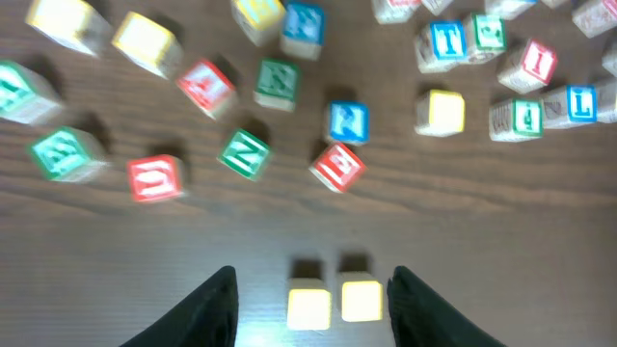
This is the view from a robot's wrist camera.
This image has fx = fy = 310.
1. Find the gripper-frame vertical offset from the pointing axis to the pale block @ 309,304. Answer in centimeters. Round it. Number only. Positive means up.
-12
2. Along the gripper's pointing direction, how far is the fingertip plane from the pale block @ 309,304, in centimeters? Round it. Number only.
10
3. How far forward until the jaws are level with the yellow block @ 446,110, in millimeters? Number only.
192
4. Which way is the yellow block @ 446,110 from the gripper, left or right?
right
